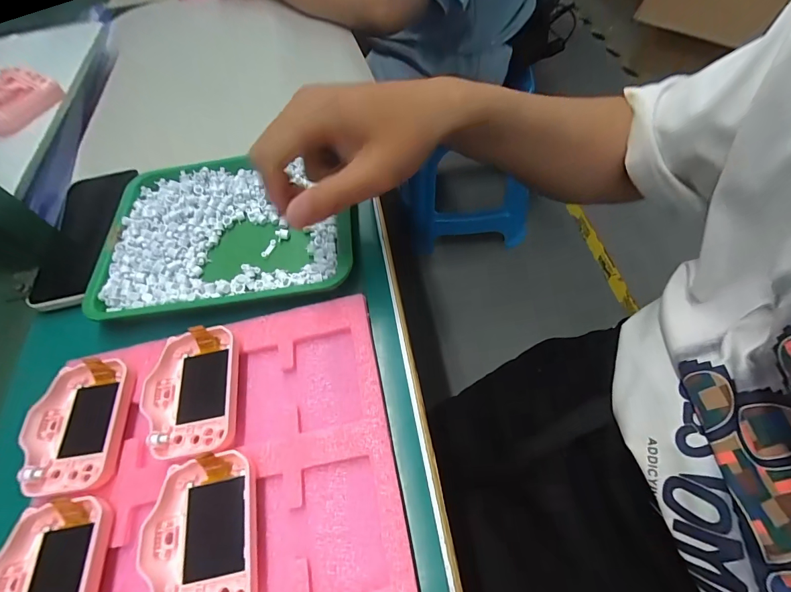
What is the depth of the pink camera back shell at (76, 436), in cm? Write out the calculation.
Opposite edges: (87, 358), (58, 495)
True span ≈ 9.3 cm
Apparent span = sqrt((87 - 58)^2 + (495 - 358)^2) = 140 px
Focal length ≈ 380 px
Depth = focal length * true span / apparent span = 380 * 9.3 / 140 = 25.2 cm
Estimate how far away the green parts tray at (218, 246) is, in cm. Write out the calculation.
Opposite edges: (85, 290), (353, 253)
True span ≈ 23.7 cm
Apparent span = sqrt((353 - 85)^2 + (290 - 253)^2) = 271 px
Depth = focal length * true span / apparent span = 380 * 23.7 / 271 = 33.2 cm
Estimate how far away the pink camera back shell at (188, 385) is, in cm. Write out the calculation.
Opposite edges: (192, 327), (192, 457)
True span ≈ 8.7 cm
Apparent span = 457 - 327 = 130 px
Depth = focal length * true span / apparent span = 380 * 8.7 / 130 = 25.4 cm
